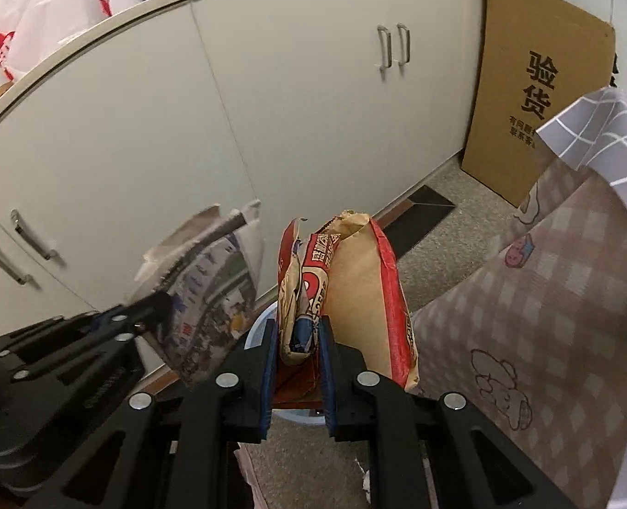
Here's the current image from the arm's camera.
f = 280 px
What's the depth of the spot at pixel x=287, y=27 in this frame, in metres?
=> 0.327
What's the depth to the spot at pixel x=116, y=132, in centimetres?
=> 27.7
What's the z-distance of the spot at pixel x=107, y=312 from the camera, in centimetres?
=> 12.1
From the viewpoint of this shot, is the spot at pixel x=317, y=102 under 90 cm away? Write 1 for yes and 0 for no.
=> 1
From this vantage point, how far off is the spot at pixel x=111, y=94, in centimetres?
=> 24.0
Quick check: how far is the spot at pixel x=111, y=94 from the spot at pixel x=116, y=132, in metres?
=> 0.054
